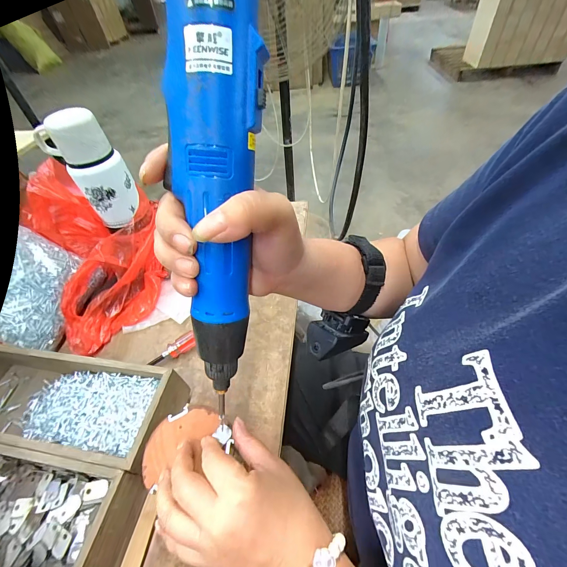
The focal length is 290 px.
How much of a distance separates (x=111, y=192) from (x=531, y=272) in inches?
18.80

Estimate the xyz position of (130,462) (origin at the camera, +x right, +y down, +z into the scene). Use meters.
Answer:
(-0.143, 0.167, 0.271)

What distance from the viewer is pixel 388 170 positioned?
6.482 feet

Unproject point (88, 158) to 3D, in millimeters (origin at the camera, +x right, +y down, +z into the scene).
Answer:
(-256, -164, 383)

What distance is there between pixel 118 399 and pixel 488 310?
1.194ft

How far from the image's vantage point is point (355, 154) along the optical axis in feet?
3.68

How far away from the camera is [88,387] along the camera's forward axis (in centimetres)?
34.7

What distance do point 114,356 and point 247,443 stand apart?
11.63 inches

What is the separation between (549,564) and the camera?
105 millimetres

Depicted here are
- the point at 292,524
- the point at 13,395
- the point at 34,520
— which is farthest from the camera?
the point at 13,395

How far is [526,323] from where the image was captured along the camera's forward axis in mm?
122

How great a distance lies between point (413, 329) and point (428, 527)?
0.10 m

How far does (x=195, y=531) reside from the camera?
192mm

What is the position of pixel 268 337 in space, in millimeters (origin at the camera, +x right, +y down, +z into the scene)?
(-21, 80, 427)

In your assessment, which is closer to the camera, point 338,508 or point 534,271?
point 534,271

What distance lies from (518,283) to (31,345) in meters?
0.55

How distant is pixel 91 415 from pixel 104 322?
0.534ft

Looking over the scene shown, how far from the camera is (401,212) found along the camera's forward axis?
178.7 cm

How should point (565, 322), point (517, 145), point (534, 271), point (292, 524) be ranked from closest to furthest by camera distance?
point (565, 322), point (534, 271), point (517, 145), point (292, 524)

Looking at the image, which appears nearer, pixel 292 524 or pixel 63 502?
pixel 292 524

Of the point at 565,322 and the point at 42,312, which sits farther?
the point at 42,312

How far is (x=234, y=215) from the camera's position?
146 mm

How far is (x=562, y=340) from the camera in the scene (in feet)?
0.37
